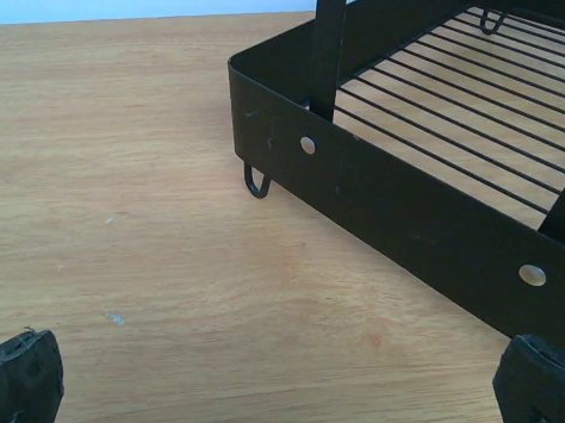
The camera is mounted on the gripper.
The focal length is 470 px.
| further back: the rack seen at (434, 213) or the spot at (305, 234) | spot at (305, 234) |
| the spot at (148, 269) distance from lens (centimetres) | 22.3 |
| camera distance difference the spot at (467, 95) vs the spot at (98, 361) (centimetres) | 13.5 |
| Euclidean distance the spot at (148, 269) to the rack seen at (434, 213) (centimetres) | 13.3 |
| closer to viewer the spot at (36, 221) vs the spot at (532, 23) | spot at (36, 221) |
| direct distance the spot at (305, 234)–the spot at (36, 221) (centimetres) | 14.2 |
